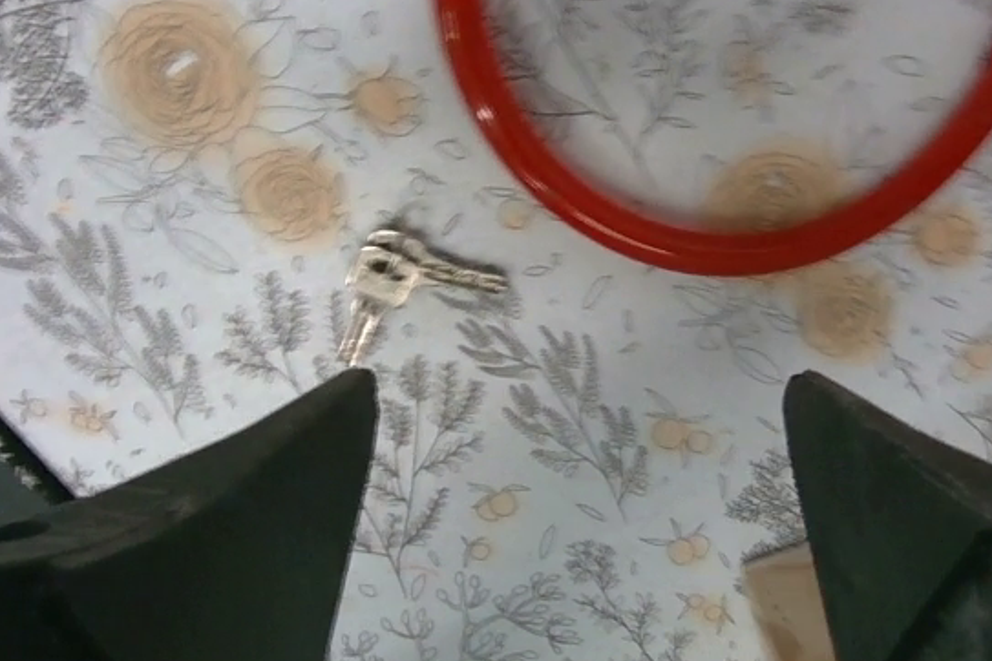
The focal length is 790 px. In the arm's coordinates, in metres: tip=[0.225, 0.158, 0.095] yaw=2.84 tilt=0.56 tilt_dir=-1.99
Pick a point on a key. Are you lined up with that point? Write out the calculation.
Key: pixel (439, 271)
Going straight down, the gripper lands at: (562, 254)
Offset right in the image ≈ -0.036 m
Offset up in the image ≈ -0.004 m
Image right, in the arm's axes = (cos(yaw), sin(yaw)) = (cos(2.84), sin(2.84)) = (-0.955, 0.297)
Image up, in the arm's axes = (-sin(yaw), cos(yaw)) = (-0.297, -0.955)
Move = offset right · image right + offset up · image up = -0.036 · (-0.955, 0.297) + (-0.004) · (-0.297, -0.955) = (0.036, -0.007) m
Target = tip + move = (0.225, 0.158) + (0.036, -0.007) = (0.261, 0.151) m
Length of the move = √(0.036² + (-0.007)²) = 0.037 m
Lined up (within 0.02 m)? 0.037 ≥ 0.02, so no
